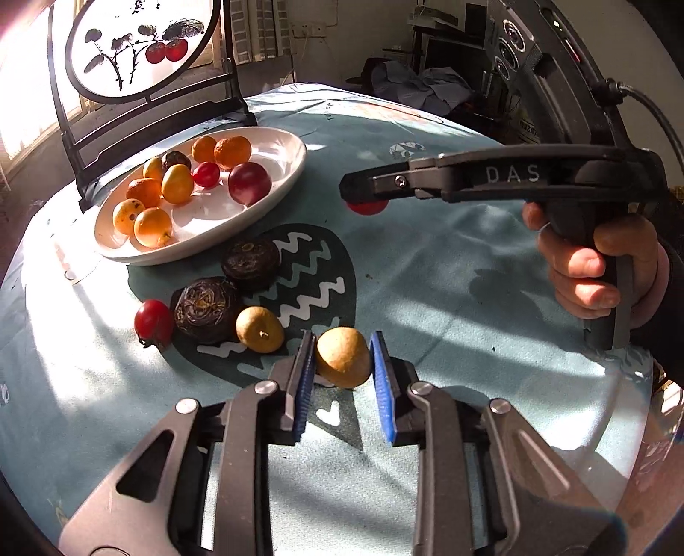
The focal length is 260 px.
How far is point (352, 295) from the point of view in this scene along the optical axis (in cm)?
17.6

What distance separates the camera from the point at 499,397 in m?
0.12

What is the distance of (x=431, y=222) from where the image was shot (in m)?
0.22

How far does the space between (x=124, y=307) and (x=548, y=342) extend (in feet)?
1.06

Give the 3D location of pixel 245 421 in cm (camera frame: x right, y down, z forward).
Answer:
(-2.7, 4.2, 6.1)

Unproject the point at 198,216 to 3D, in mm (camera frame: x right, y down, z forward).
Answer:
(-137, -52, 221)

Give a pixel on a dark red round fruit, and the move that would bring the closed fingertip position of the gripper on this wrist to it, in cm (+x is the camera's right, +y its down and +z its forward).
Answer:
[249,183], offset (-7.8, -10.9, 7.4)

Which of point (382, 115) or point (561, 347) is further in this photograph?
point (382, 115)

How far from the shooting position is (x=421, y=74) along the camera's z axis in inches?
40.10

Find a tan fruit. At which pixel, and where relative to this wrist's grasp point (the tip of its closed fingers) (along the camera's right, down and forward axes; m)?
[343,362], offset (0.001, 0.003, -0.027)

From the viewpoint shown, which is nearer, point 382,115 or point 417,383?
point 417,383

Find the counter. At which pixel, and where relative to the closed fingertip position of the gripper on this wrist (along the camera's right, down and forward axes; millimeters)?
(449,300), offset (74, -15, 40)

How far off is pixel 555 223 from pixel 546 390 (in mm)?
105

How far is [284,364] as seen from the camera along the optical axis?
9.3 centimetres

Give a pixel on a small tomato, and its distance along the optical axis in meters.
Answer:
[154, 319], 0.135 meters

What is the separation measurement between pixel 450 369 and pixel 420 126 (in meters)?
0.38

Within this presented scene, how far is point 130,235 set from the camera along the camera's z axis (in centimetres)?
20.1

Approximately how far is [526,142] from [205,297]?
144.6 cm

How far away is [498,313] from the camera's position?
16.0 cm

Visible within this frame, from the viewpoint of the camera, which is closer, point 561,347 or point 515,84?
point 515,84

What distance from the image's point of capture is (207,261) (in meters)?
0.19
